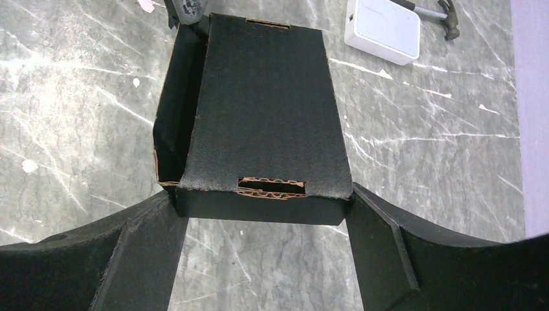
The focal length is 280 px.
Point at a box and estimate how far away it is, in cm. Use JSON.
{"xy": [252, 163], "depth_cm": 12.4}
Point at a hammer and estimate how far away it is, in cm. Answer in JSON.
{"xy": [448, 16], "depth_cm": 41.9}
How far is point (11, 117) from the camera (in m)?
0.220
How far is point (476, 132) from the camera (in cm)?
42.5
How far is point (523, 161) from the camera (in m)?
0.456
